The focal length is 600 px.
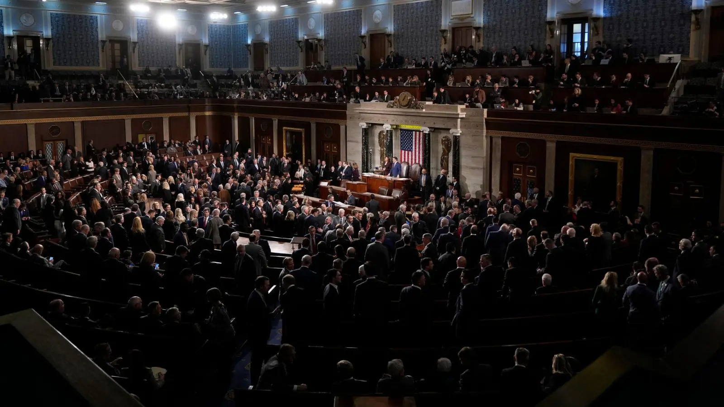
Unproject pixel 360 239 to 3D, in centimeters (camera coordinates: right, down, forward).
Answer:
(-3, 64, 1070)

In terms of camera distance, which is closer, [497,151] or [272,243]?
[272,243]

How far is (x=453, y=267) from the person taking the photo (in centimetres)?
975

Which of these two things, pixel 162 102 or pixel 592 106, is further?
pixel 162 102

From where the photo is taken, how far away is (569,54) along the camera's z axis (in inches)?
859

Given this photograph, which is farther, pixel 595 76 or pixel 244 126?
pixel 244 126

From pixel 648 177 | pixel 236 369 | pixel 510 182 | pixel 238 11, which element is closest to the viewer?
pixel 236 369

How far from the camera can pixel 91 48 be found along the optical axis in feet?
105

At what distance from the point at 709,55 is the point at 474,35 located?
8.87 meters

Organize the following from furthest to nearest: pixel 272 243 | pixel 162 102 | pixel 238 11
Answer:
pixel 238 11
pixel 162 102
pixel 272 243

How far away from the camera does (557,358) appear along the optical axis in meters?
5.77

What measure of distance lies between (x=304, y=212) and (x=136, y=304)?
24.1 feet

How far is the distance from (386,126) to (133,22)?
59.9ft

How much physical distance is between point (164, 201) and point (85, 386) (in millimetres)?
18459

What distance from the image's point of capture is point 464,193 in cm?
2083

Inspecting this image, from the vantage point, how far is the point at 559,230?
54.0 ft

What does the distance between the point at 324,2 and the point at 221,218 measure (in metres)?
14.4

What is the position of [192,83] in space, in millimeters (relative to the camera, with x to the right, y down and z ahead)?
(-9460, -6682, 33750)

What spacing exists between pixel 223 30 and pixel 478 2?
18.2m

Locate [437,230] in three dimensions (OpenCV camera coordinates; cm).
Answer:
(147, 52, 1178)

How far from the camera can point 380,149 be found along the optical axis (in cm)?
2383

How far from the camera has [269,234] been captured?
15.3m

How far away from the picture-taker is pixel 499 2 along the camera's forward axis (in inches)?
933
